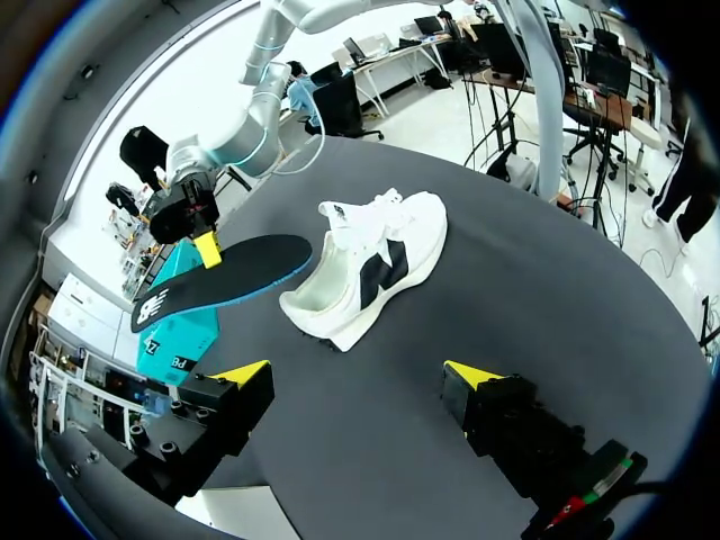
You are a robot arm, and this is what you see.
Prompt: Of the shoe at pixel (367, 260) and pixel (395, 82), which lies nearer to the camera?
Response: The shoe at pixel (367, 260)

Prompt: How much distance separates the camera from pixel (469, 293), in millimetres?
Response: 299 mm

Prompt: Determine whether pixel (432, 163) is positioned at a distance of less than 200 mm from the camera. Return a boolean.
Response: False

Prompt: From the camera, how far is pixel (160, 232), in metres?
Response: 0.253 m

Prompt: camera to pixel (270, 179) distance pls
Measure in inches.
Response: 36.2 in

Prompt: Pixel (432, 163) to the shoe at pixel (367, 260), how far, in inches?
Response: 12.9 in

